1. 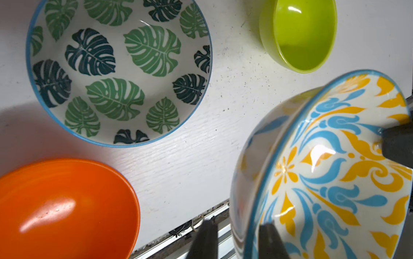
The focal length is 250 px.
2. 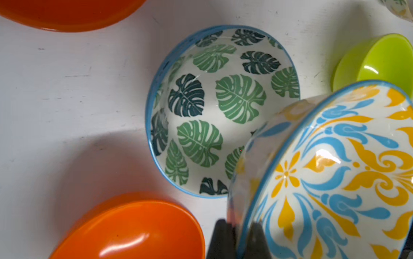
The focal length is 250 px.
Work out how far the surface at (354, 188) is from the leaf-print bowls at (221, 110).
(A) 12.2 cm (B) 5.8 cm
(A)
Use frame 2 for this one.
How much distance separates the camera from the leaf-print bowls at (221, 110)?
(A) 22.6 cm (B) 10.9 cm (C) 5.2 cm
(A)
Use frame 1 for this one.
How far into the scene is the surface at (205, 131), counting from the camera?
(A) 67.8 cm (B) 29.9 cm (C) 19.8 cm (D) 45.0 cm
(B)
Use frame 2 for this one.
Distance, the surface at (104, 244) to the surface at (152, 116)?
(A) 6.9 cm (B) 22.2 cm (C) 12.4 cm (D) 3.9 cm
(C)
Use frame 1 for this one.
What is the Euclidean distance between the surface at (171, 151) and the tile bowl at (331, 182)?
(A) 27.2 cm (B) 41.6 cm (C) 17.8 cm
(C)
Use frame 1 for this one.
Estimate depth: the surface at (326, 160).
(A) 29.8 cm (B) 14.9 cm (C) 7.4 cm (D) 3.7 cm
(B)
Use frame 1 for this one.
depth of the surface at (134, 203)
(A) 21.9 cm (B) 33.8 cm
(A)
